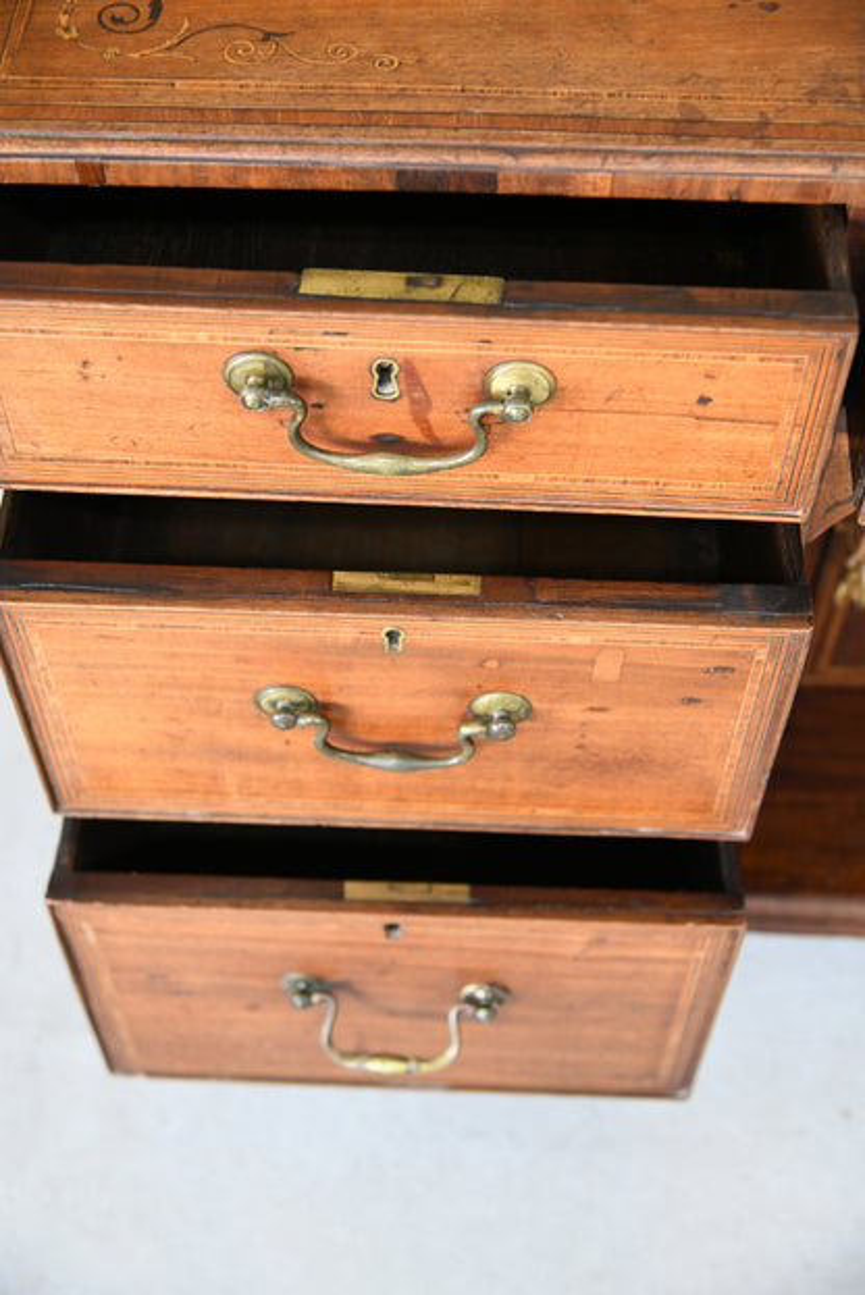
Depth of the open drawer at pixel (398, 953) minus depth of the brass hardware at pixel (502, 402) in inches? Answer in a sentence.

It's 8.0 inches deeper.

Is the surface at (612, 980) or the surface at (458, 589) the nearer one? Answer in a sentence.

The closer one is the surface at (458, 589).

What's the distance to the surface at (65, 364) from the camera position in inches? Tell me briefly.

Roughly 35.6 inches.

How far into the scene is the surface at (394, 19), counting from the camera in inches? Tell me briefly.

36.2 inches from the camera.

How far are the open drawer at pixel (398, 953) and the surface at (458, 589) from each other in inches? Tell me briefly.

Estimated: 8.5 inches.

